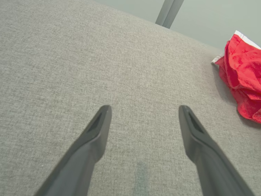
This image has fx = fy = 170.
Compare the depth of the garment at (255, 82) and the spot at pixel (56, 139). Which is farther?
garment at (255, 82)
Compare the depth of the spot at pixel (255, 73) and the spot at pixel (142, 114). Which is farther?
spot at pixel (255, 73)
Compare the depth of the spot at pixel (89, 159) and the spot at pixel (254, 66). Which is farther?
spot at pixel (254, 66)
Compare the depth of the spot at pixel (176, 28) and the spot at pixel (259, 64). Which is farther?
spot at pixel (176, 28)
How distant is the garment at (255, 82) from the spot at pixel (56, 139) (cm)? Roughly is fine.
26
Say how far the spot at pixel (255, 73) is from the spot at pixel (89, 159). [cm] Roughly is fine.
28
